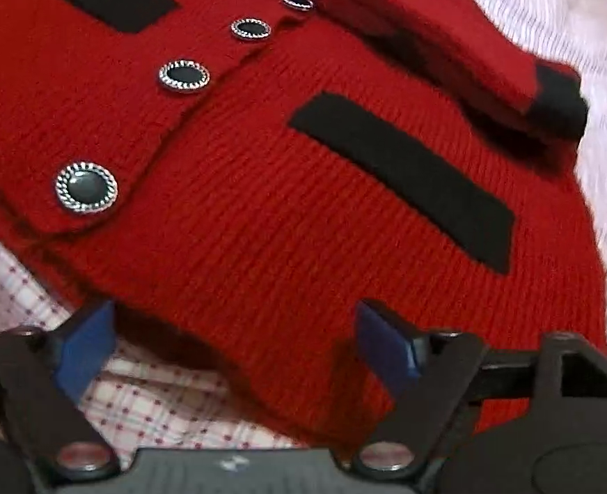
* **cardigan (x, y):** (298,198)
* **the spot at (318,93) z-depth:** 0.239 m
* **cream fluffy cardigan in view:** no
